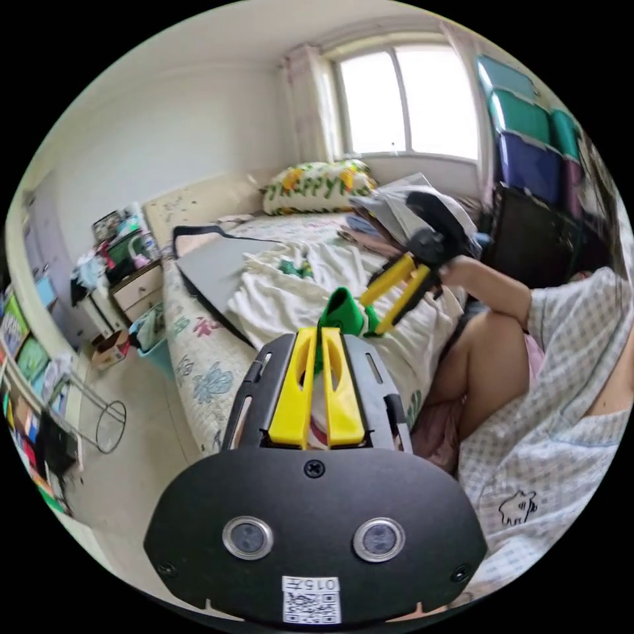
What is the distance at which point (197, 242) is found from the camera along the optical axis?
114.9 centimetres

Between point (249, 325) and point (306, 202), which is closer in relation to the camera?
point (249, 325)

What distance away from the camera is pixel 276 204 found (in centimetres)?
146.7

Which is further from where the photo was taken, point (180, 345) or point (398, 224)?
point (398, 224)

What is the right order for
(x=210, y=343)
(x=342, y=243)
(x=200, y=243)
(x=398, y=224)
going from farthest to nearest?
(x=200, y=243)
(x=342, y=243)
(x=398, y=224)
(x=210, y=343)

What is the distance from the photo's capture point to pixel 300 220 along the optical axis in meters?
1.188

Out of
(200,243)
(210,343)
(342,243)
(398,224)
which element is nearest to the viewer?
(210,343)

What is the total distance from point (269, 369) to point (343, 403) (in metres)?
0.039

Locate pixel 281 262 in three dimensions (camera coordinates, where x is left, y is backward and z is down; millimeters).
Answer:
(124, -564, -198)

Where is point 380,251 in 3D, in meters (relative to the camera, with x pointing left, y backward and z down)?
(-0.199, -0.563, -0.239)

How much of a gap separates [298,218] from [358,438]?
1469 mm

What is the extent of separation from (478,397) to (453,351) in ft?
0.463

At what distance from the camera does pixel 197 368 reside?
298 mm

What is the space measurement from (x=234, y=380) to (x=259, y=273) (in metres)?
0.364

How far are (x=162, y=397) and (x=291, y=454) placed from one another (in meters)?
1.114

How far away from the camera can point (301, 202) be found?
137.0 cm

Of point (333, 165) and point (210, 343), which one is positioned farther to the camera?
point (333, 165)

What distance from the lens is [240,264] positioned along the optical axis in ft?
1.983

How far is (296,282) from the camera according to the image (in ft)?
1.430

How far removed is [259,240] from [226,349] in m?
0.754

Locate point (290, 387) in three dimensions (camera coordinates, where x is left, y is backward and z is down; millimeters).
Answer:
(13, -79, 28)

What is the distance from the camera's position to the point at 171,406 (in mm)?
682

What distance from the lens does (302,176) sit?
1264 mm
